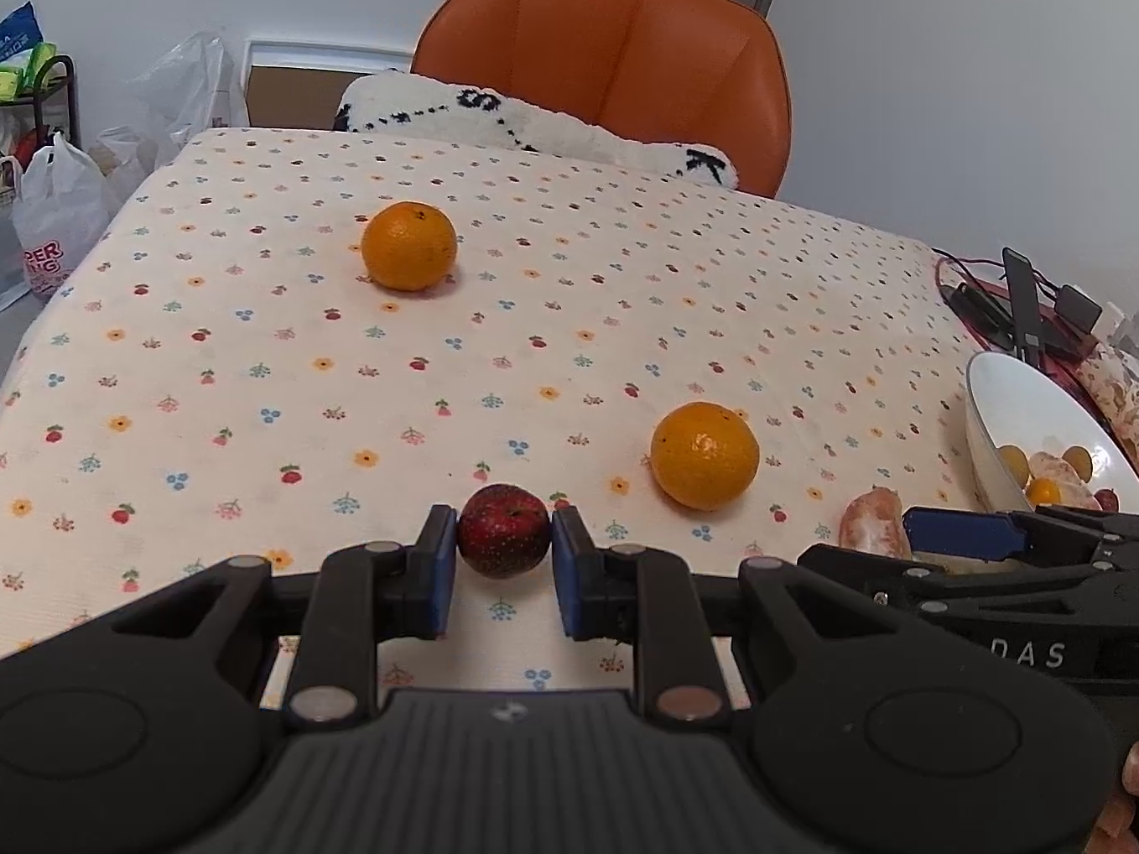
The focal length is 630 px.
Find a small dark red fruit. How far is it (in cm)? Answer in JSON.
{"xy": [503, 522], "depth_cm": 15.1}
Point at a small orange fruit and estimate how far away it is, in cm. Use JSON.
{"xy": [410, 242], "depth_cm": 25.9}
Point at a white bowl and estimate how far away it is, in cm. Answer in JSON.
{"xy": [1016, 404], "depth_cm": 30.6}
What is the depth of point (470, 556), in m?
0.15
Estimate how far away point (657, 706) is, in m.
0.06
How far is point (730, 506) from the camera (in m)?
0.22
